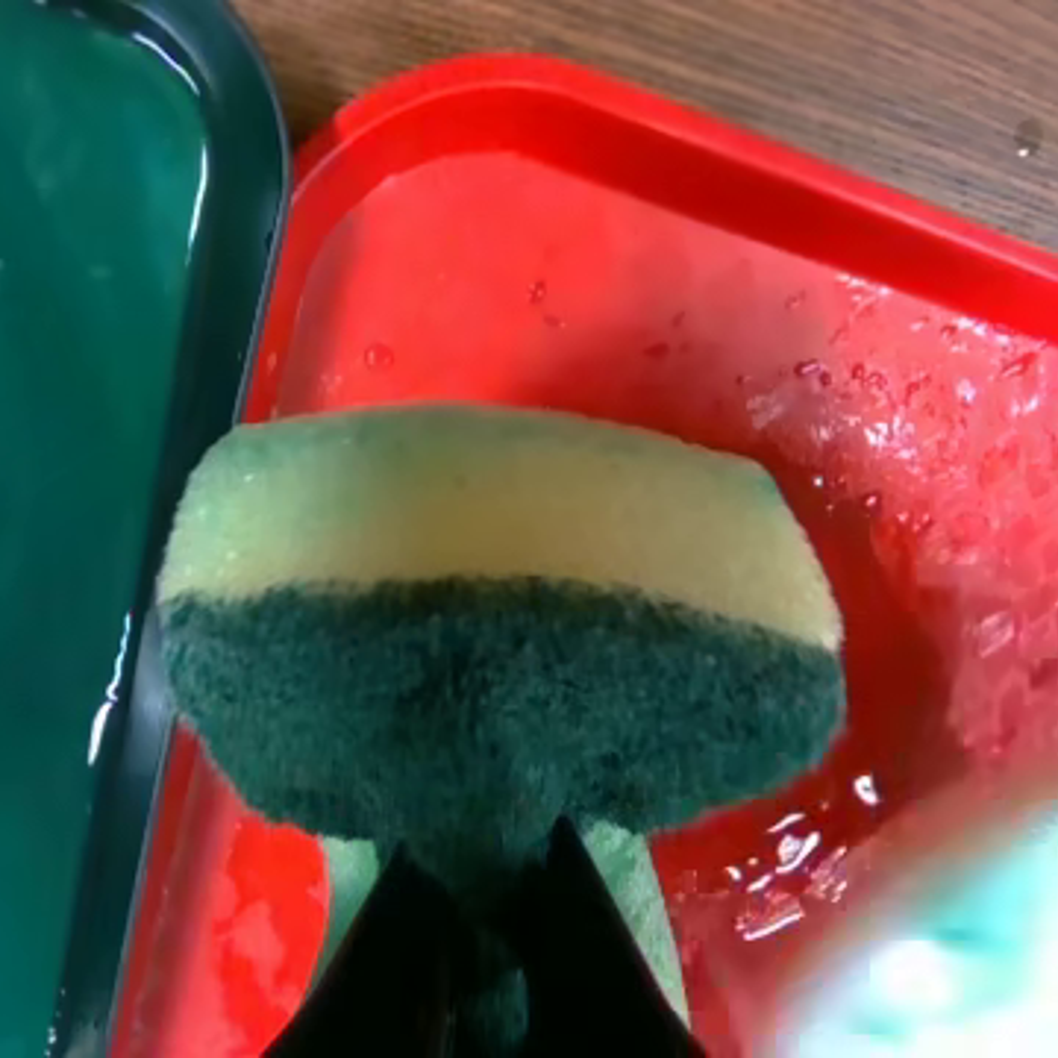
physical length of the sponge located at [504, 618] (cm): 6.3
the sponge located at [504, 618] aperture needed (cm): 4.0
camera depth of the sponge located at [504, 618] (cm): 7.8
